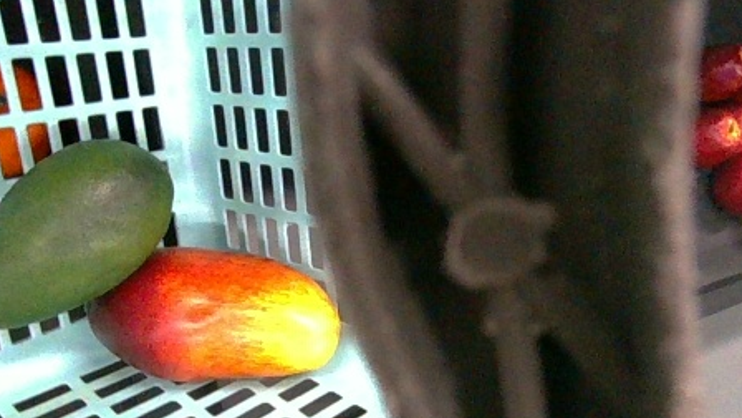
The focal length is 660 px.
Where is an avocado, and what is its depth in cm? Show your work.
Location: (88, 214)
Endpoints: (10, 189), (110, 289)
Apparent size = sqrt((110 - 10)**2 + (289 - 189)**2) = 141 px
True size ~ 5.4 cm
Depth = focal length * true size / apparent size = 660 * 5.4 / 141 = 25.3 cm
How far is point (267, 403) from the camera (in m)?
0.28
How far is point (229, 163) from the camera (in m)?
0.33
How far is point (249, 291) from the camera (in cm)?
28.7
